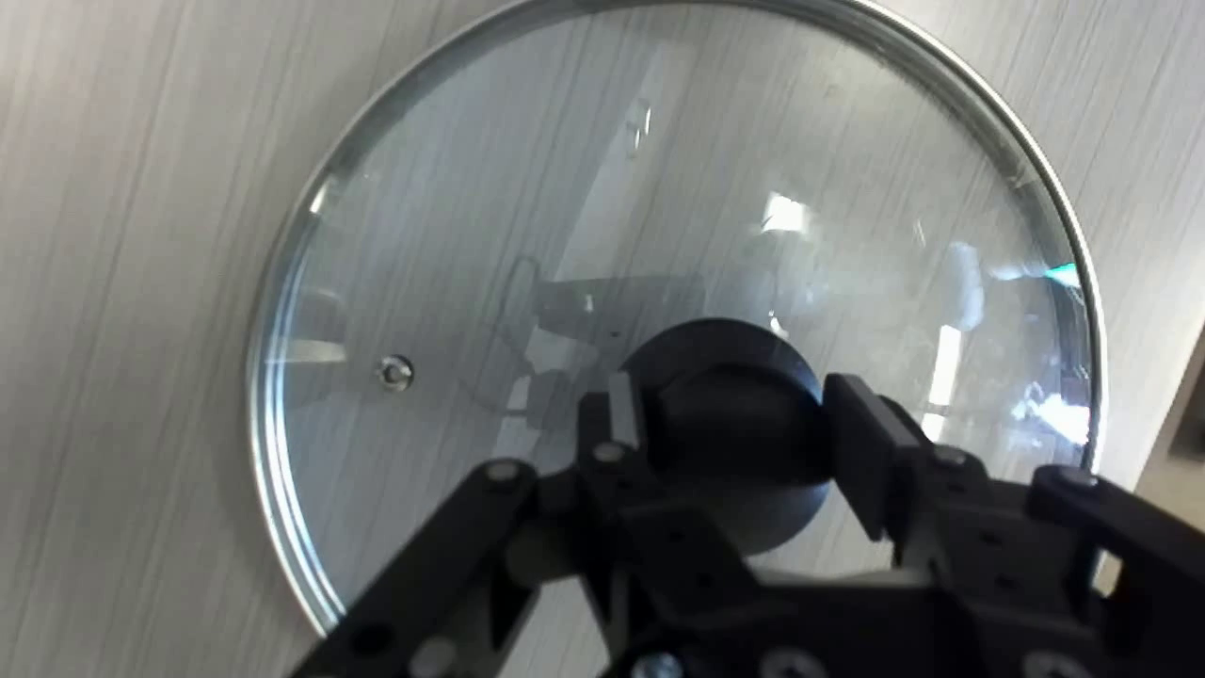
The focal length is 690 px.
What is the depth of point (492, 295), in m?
0.201
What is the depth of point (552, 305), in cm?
20.3
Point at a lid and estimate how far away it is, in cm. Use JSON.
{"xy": [629, 170], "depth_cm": 20.0}
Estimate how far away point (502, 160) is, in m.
0.198
